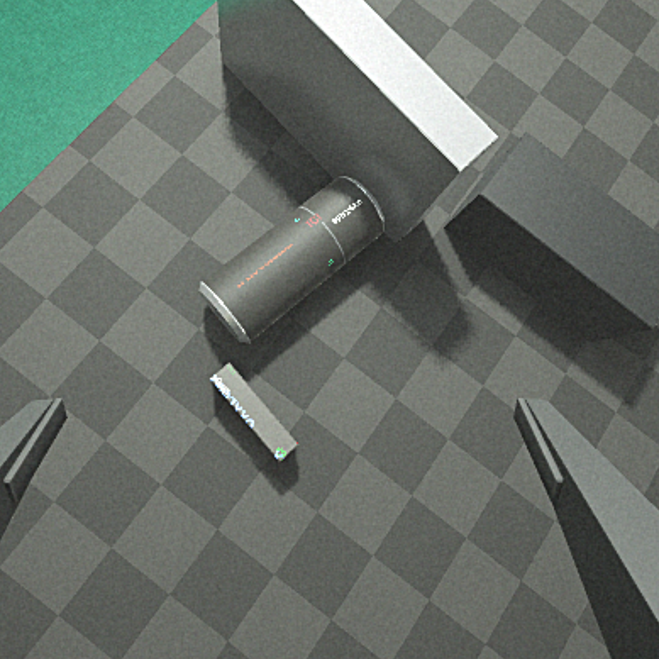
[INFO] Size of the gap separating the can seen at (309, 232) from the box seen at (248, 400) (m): 0.016
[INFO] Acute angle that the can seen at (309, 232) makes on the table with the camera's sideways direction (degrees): 41
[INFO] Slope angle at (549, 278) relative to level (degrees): 90
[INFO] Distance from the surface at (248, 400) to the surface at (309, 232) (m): 0.118
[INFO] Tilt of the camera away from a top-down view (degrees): 12
